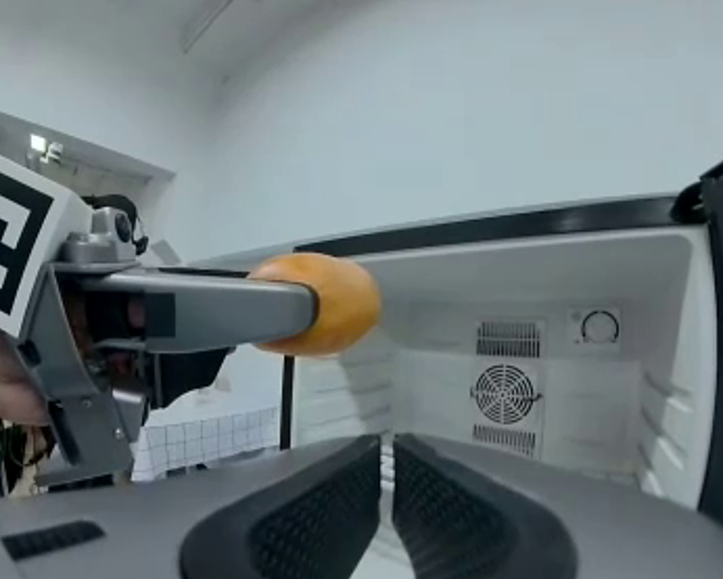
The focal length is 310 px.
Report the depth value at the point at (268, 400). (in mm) 1367
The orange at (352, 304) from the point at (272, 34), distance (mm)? 2800
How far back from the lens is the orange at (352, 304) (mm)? 172
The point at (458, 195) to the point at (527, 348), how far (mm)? 667
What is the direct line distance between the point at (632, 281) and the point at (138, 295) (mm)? 371
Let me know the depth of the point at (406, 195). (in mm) 1059
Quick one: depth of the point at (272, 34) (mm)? 2021
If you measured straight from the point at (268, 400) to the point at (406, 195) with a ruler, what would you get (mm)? 1054
